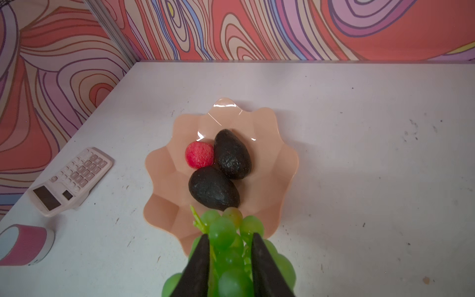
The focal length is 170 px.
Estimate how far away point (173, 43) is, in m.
0.580
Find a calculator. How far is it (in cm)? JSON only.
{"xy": [63, 193], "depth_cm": 36.4}
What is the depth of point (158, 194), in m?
0.281
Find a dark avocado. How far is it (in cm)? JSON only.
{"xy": [211, 188], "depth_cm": 25.5}
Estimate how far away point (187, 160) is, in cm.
30.3
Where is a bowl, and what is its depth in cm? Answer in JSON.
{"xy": [263, 188], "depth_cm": 27.1}
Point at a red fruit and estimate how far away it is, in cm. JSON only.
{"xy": [200, 151], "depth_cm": 29.3}
